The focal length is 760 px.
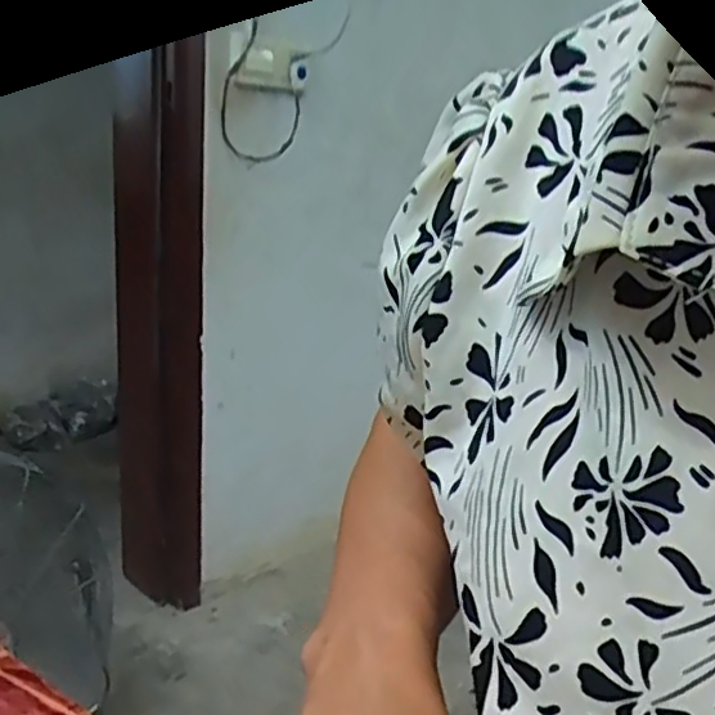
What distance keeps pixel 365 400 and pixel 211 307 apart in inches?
28.69

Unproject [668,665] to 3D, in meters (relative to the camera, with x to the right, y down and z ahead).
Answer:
(0.074, 0.073, 0.181)

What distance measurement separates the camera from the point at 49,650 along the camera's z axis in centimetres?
136.7

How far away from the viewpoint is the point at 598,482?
20.5cm

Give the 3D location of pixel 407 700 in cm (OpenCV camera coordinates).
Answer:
(1.5, 10.7, 23.9)

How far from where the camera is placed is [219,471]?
164.0 centimetres

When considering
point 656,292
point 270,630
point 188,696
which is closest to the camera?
point 656,292

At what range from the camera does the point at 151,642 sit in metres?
1.58

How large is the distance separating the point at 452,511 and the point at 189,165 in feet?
3.22

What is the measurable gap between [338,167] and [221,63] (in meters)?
0.41

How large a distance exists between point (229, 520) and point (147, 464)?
26.9cm

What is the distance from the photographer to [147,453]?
5.021ft

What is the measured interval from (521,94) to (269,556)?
5.504ft

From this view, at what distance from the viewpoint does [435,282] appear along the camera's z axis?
10.61 inches

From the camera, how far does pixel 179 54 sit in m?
1.02

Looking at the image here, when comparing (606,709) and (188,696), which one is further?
(188,696)

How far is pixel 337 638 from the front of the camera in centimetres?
27.5

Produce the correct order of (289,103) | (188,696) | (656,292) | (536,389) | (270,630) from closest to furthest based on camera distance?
1. (656,292)
2. (536,389)
3. (289,103)
4. (188,696)
5. (270,630)

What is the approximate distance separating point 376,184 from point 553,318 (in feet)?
4.55

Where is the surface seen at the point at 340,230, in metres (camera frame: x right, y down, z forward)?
(-0.036, -0.261, 1.570)

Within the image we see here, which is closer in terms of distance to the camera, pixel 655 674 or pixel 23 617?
pixel 655 674

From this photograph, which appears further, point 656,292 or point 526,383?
point 526,383

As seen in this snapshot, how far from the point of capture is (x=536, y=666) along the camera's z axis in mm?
212
